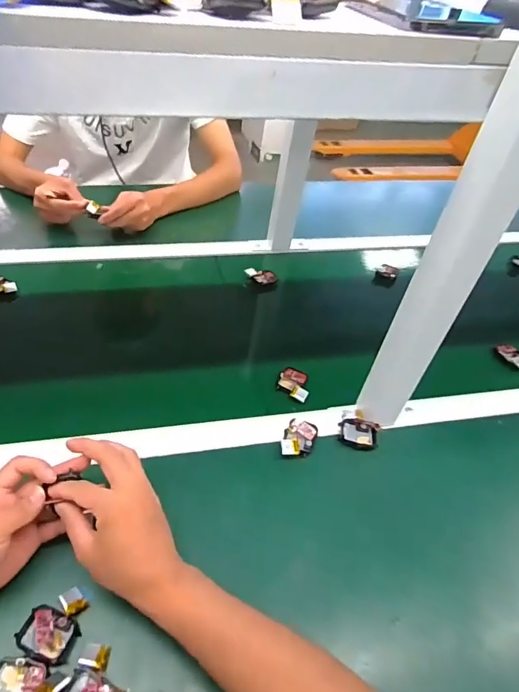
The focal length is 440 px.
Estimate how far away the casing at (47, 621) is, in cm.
39.2
